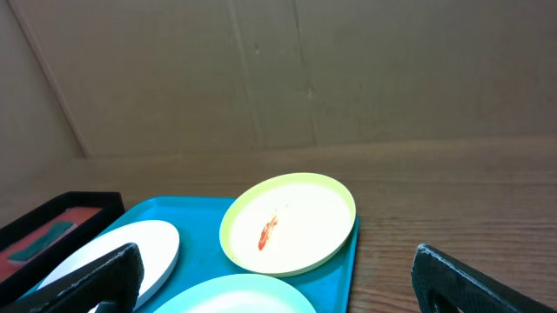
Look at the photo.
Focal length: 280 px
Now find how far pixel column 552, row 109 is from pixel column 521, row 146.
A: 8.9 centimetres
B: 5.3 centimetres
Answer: A
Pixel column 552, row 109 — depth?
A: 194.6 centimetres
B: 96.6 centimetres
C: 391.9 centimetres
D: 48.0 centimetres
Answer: D
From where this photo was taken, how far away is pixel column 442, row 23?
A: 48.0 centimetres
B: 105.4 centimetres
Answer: A
